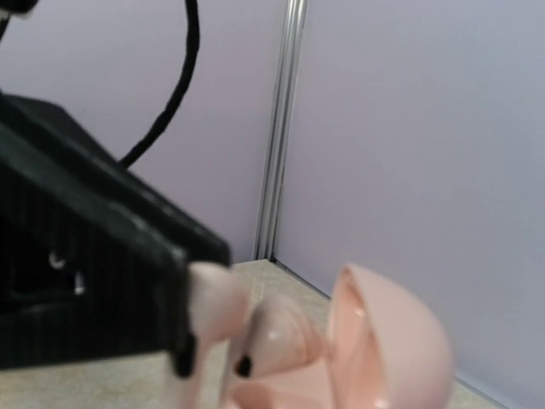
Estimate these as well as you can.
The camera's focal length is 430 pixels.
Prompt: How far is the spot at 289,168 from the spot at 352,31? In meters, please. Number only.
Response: 0.317

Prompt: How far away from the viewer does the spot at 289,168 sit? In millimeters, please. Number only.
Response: 942

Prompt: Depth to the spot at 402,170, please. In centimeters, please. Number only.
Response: 70.5

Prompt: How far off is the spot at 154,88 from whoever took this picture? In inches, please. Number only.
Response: 29.6

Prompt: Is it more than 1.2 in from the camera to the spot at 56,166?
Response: Yes.

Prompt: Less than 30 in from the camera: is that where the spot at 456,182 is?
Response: Yes.

